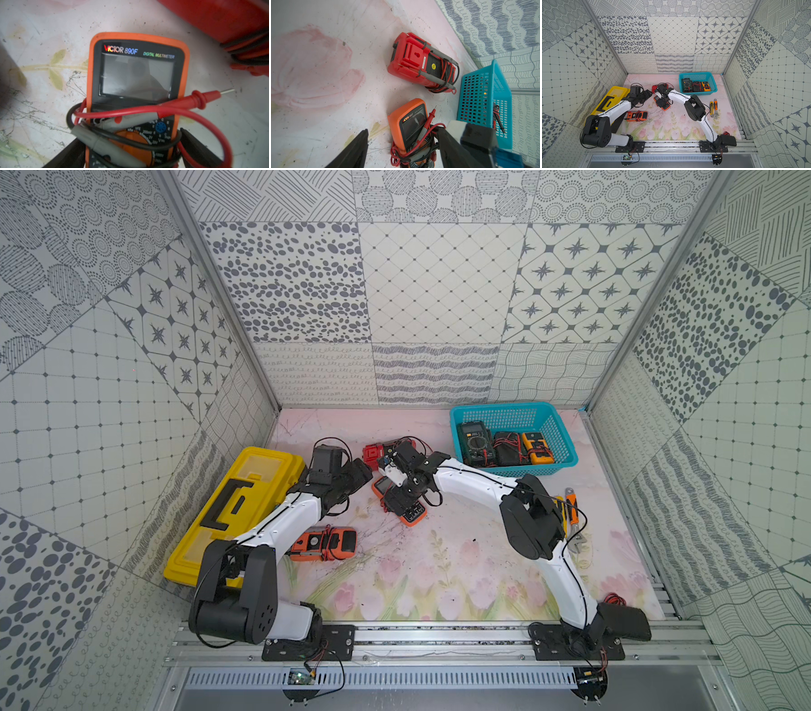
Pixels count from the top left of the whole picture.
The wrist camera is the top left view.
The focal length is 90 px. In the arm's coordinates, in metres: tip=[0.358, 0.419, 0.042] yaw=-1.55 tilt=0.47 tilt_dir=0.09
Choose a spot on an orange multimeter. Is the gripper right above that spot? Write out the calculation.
Orange multimeter: pixel (135, 43)
Going straight down, the gripper lands at: (133, 136)
Error right in the image ≈ 0.002 m
Error up in the image ≈ 0.078 m
Image right, in the arm's axes = (cos(yaw), sin(yaw)) = (cos(-1.55), sin(-1.55)) = (0.021, -1.000)
Image up, in the arm's axes = (-sin(yaw), cos(yaw)) = (1.000, 0.021)
Move = error right · image right + error up · image up = 0.002 · (0.021, -1.000) + 0.078 · (1.000, 0.021) = (0.078, 0.000) m
Goal = tip + move = (0.358, 0.419) + (0.078, 0.000) = (0.436, 0.419) m
Distance to move = √(0.078² + 0.000²) = 0.078 m
Lined up (within 0.02 m)? 0.078 ≥ 0.02, so no
